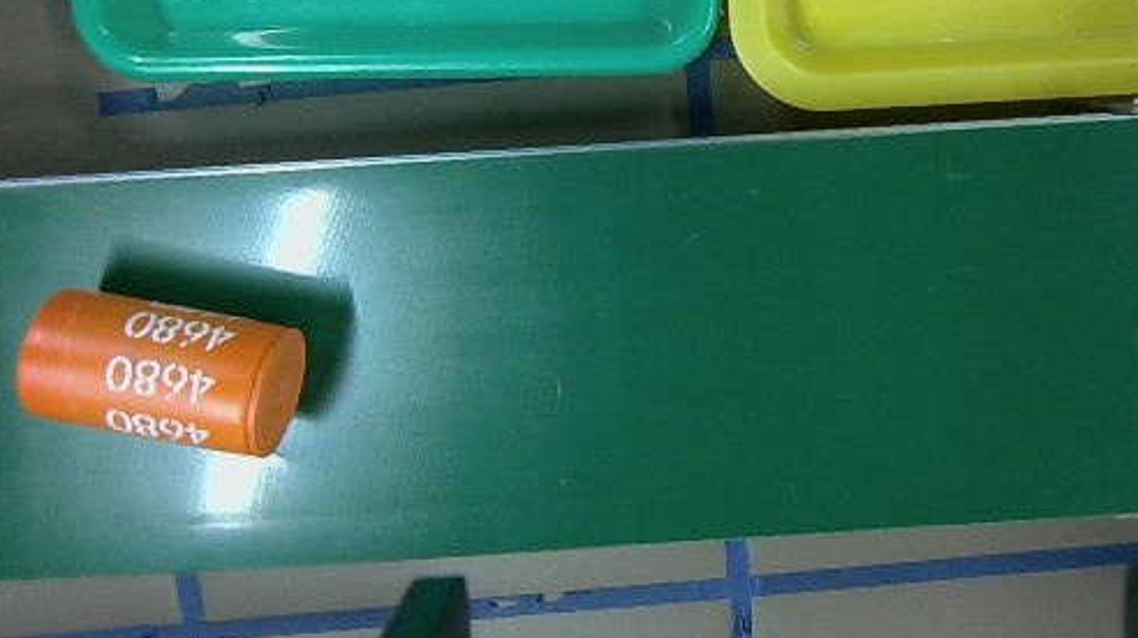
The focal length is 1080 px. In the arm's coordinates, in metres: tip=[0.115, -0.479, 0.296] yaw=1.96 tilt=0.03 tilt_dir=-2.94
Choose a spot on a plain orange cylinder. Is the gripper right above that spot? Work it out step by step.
Plain orange cylinder: at (116, 364)
Going straight down, the gripper lands at: (742, 312)
Offset right in the picture ≈ -0.217 m
Offset up in the picture ≈ -0.009 m
Picture right, in the arm's axes = (cos(yaw), sin(yaw)) = (cos(1.96), sin(1.96)) = (-0.379, 0.925)
Picture up, in the arm's axes = (-sin(yaw), cos(yaw)) = (-0.925, -0.379)
Move = offset right * picture right + offset up * picture up = -0.217 * (-0.379, 0.925) + (-0.009) * (-0.925, -0.379) = (0.091, -0.197) m
New position = tip + move = (0.115, -0.479) + (0.091, -0.197) = (0.206, -0.676) m
Distance to move = sqrt(0.091^2 + (-0.197)^2) = 0.217 m
Lined up (within 0.02 m)? 0.217 >= 0.02, so no
